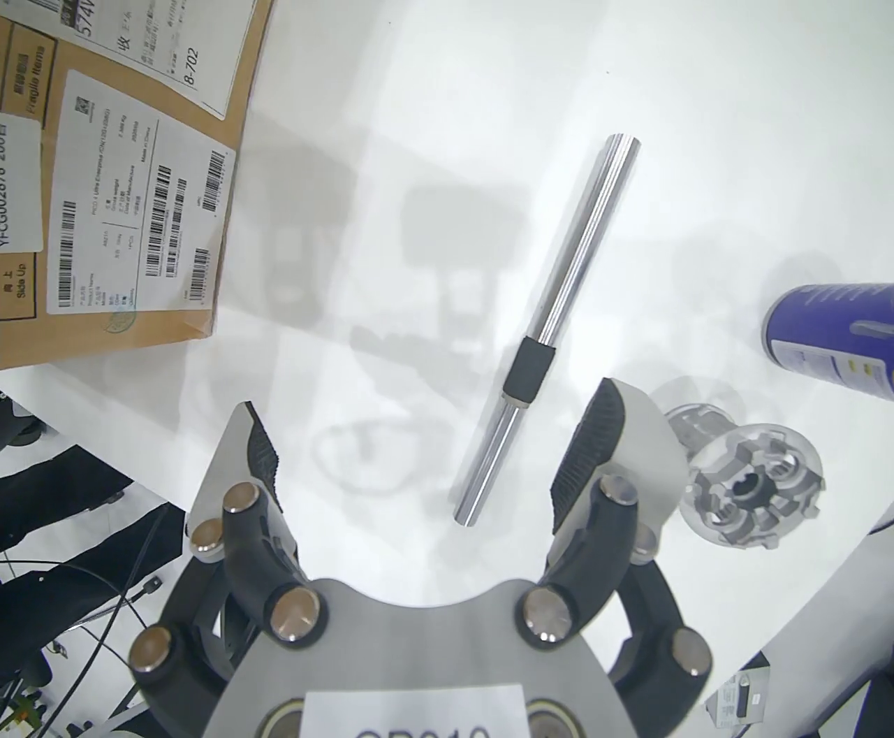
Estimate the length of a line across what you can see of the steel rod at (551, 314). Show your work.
True span ≈ 23.0 cm
Opposite edges: (464, 525), (626, 135)
Apparent span = sqrt((626 - 464)^2 + (525 - 135)^2) = 422 px
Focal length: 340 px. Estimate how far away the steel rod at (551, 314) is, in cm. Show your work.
Distance = focal length * true span / apparent span = 340 * 23.0 / 422 = 18.5 cm
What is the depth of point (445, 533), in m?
0.231
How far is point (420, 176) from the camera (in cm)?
18.1
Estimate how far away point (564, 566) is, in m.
0.066
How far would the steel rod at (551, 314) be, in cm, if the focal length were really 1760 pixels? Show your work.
Distance = focal length * true span / apparent span = 1760 * 23.0 / 422 = 95.9 cm
